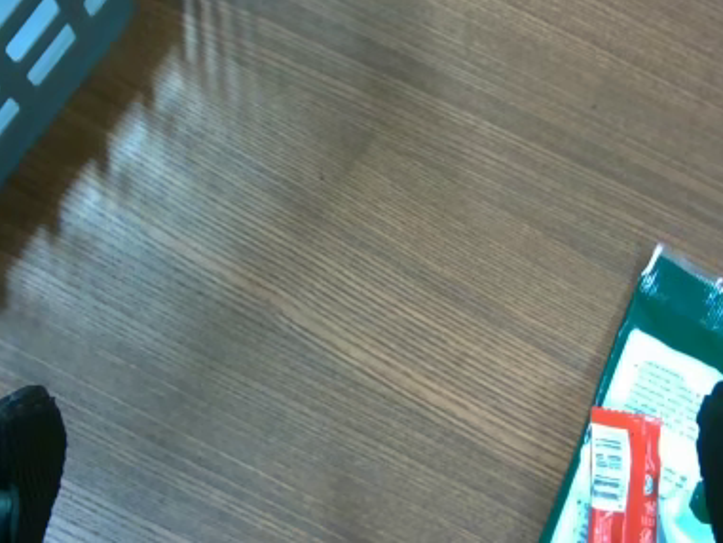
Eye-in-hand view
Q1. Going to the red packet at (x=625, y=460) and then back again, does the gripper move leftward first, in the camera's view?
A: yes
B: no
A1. B

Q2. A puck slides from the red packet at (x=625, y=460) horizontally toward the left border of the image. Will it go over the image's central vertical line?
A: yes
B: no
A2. A

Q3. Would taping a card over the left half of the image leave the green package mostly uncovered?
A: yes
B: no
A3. A

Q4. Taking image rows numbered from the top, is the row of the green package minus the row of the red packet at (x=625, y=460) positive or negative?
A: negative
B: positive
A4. A

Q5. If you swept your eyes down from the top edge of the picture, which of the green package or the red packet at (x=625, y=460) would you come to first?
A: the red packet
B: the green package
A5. B

